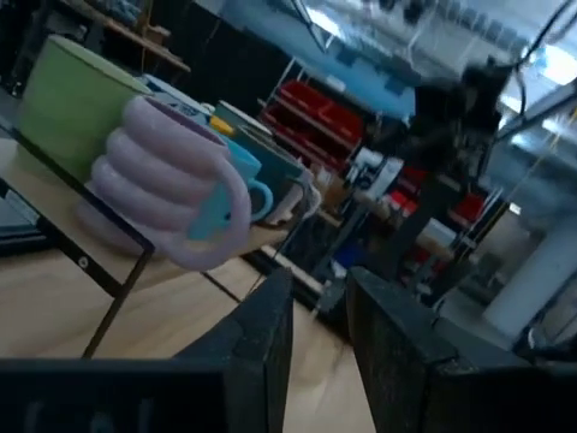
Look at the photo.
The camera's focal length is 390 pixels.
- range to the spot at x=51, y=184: 31.6 centimeters.
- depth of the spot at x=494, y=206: 419.5 centimeters.
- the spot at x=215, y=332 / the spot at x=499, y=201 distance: 473.4 centimeters.
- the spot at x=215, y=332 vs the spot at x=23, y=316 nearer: The spot at x=215, y=332.
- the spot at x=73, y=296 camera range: 44.2 centimeters.
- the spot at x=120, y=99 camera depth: 29.2 centimeters.
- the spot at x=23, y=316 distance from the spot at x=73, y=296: 6.7 centimeters.
